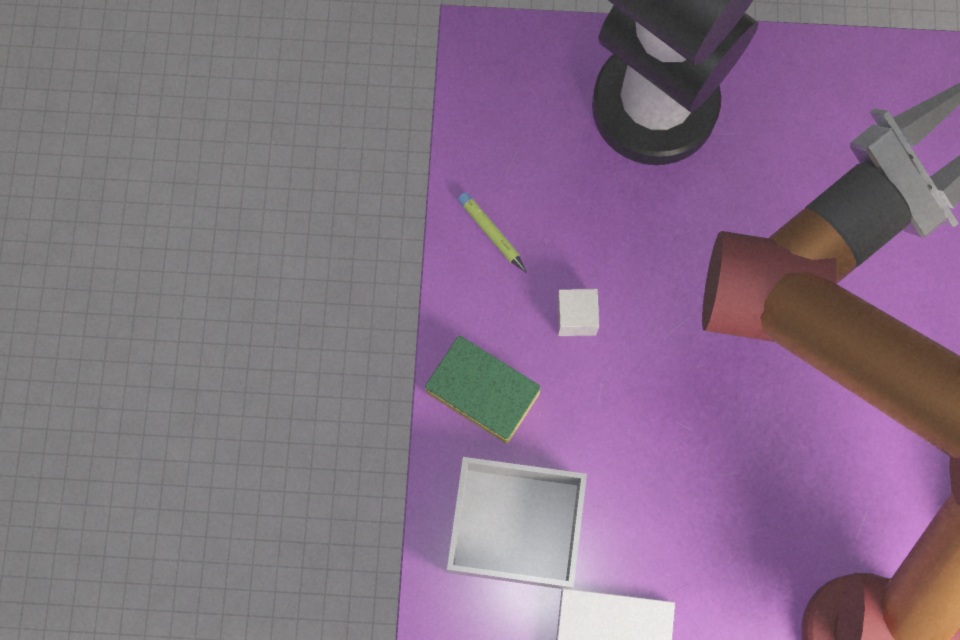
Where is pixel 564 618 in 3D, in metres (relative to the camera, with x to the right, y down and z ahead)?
(0.084, 0.297, 1.318)

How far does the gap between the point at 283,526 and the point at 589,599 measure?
1.000 meters

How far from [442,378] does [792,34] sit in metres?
0.564

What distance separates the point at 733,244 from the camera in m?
1.122

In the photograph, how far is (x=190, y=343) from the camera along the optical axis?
2.295 meters

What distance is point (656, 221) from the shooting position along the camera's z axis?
1.445 metres

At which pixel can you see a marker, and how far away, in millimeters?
(491, 230), 1429 millimeters

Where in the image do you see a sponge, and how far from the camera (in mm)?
[482, 389], 1366 mm

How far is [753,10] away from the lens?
244.8cm

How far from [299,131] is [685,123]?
1.109 metres

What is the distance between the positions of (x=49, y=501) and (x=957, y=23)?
71.94 inches

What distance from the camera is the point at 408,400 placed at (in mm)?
2270

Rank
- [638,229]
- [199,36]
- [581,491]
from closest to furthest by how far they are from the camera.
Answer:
[581,491], [638,229], [199,36]

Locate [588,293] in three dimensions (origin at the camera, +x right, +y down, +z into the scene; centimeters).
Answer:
(11.3, -2.8, 138.4)

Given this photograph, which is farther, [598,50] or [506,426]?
[598,50]

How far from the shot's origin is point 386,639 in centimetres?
217.3

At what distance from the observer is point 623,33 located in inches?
50.09

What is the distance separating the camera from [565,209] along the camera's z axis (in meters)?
1.449

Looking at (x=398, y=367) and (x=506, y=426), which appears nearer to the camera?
(x=506, y=426)
